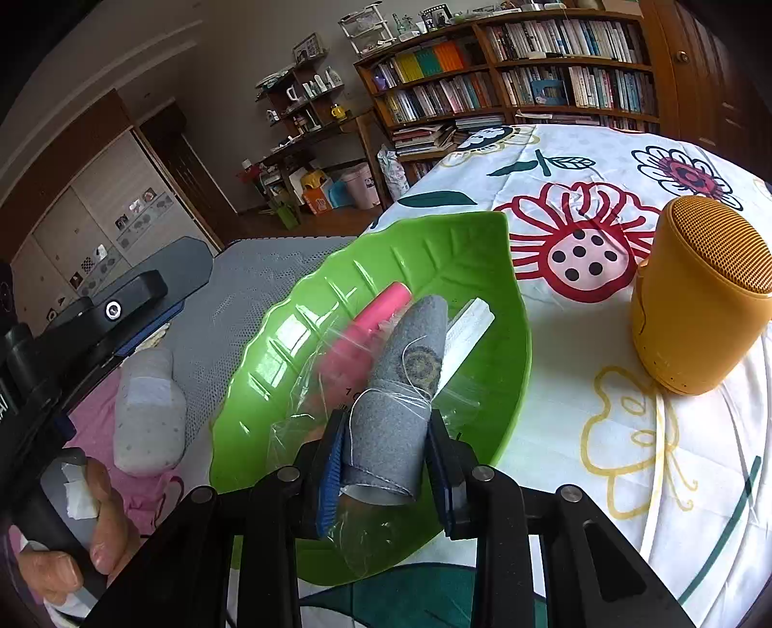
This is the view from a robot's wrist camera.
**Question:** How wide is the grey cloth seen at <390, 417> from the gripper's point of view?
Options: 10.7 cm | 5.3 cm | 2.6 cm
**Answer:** 2.6 cm

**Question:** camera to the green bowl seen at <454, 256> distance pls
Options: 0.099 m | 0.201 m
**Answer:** 0.201 m

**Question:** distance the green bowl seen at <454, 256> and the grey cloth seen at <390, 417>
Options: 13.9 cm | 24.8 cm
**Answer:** 13.9 cm

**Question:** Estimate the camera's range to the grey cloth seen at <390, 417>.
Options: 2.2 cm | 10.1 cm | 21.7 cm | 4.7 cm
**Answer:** 10.1 cm

